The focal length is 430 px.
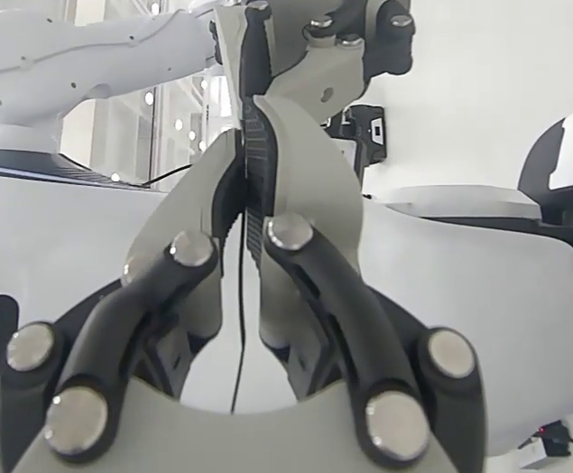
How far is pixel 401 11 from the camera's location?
163 millimetres

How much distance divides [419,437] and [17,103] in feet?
1.387

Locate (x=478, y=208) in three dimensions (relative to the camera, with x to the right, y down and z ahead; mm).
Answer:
(176, -27, 422)

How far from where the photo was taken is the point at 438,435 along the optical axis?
7.0 centimetres

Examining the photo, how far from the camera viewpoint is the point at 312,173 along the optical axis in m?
0.104

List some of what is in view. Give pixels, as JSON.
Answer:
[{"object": "zip tie", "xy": [243, 322]}]

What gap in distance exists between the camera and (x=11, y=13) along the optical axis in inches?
14.03

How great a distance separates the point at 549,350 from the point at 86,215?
0.377 m

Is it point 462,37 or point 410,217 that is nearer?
point 410,217

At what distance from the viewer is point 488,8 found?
168.3 cm

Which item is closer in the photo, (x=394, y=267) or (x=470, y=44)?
(x=394, y=267)

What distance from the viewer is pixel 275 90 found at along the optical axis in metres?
0.144

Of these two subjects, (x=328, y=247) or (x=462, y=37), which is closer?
(x=328, y=247)

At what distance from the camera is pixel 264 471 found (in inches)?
2.40

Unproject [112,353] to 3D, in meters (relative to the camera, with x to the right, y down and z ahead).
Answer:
(-0.027, 0.018, 0.070)

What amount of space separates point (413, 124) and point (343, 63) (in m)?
2.682

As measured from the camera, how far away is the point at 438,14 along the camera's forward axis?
7.019 ft

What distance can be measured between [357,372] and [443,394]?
0.013m
